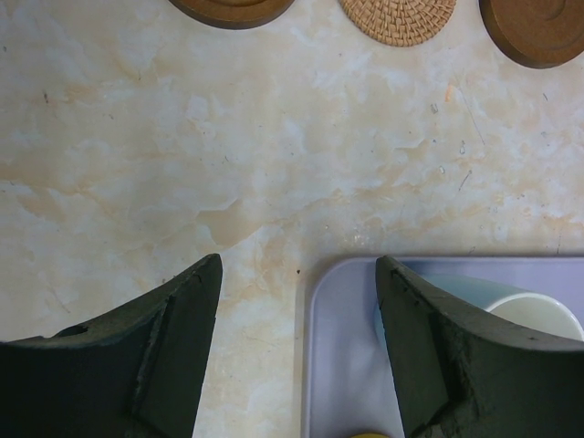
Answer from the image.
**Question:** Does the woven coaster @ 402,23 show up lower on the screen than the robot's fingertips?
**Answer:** No.

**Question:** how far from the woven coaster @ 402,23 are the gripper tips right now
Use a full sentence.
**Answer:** From the fingertips, the distance to the woven coaster @ 402,23 comes to 0.212 meters.

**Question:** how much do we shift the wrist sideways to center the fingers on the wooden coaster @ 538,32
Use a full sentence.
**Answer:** In the left-right direction, the wooden coaster @ 538,32 is displaced from the claw by 0.189 meters to the right.

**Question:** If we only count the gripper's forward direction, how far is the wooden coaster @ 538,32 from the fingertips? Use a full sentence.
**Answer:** To be level with the wooden coaster @ 538,32, the gripper must still advance 0.214 meters.

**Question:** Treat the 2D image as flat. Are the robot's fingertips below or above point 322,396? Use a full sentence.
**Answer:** The robot's fingertips appear above point 322,396 in the 2D image.

